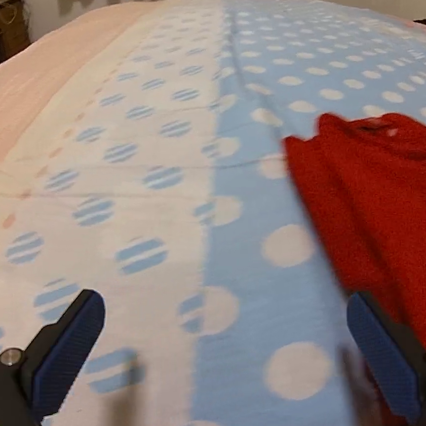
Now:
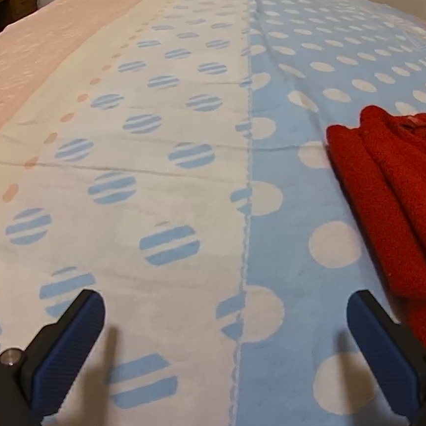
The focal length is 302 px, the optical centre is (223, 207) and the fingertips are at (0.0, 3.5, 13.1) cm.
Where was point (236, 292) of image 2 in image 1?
[196, 293]
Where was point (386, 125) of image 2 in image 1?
[342, 130]
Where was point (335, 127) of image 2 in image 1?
[290, 139]
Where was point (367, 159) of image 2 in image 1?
[321, 165]
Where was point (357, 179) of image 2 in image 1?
[310, 185]
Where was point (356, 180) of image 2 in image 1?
[309, 186]
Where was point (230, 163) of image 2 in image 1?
[195, 181]
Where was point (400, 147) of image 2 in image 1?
[357, 150]
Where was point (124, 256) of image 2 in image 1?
[103, 267]
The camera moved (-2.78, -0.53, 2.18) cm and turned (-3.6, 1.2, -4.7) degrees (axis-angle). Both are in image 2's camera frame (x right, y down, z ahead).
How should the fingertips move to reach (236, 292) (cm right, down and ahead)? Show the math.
Match in image 1: (196, 293)
Lens distortion: small
Corrected for the turn = (196, 293) rotated by (3.6, -1.2, 4.7) degrees = (184, 270)
Disparity in x = 184 − 236 = -52 px
Pixels from centre = 184 − 223 = -39 px
Depth = (focal length × move right − pixels from centre × move ahead) / disparity = (302 × (-2.78) − (-39) × 2.18) / (-52) = (-839.56 − (-85.02)) / (-52) = -754.54 / (-52) = 14.5 cm
Right of the camera = (x − centre x) × depth / focal length = (236 − 223) × 14.5 / 302 = 0.6 cm
Down from the camera = (y − centre y) × depth / focal length = (292 − 207) × 14.5 / 302 = 4.1 cm
From the fingertips = (right, down, depth) − fingertips = (0.6, 4.1, 14.5) − (0.0, 3.5, 13.1) = (0.6, 0.6, 1.4) cm
If I closed now, would that point be between the fingertips? maybe
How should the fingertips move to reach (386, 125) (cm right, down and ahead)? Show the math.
Match in image 1: (342, 130)
Lens distortion: too large to triangulate
Depth ≈ 19.9 cm
Right of the camera ≈ 12.3 cm
Down from the camera ≈ -6.3 cm
From the fingertips = (right, down, depth) − fingertips = (12.3, -6.3, 19.9) − (0.0, 3.5, 13.1) = (12.3, -9.8, 6.8) cm
If I closed now, would that point be between the fingertips? no
